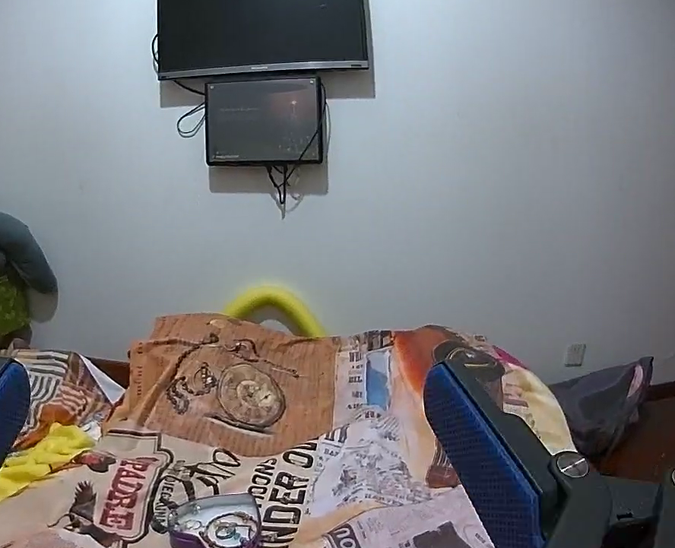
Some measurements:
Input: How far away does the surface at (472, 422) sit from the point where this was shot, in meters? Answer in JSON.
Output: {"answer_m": 0.098}
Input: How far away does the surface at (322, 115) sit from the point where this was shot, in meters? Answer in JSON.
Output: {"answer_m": 1.485}
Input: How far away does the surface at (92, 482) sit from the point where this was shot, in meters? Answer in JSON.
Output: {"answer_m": 0.477}
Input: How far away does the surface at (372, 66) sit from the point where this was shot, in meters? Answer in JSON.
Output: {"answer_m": 1.497}
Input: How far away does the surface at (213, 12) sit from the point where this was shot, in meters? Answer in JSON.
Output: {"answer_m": 1.388}
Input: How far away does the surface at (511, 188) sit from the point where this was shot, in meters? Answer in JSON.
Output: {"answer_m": 1.579}
